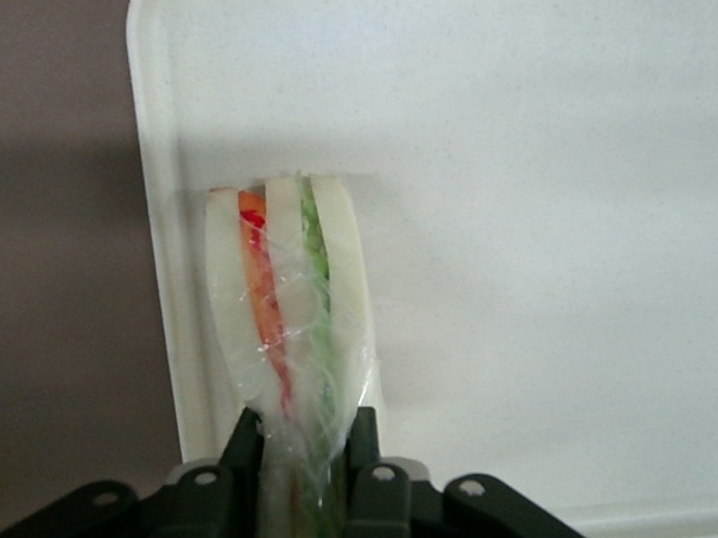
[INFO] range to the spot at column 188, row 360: 8.7 in.
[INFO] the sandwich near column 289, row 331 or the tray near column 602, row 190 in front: The sandwich.
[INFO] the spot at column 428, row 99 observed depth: 7.8 in.
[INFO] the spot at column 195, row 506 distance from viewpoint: 4.3 in.
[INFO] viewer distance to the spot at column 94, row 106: 7.6 in.
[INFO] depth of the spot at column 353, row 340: 5.9 in.
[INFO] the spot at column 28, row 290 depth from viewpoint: 8.4 in.
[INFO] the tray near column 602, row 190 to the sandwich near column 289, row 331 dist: 5.7 in.
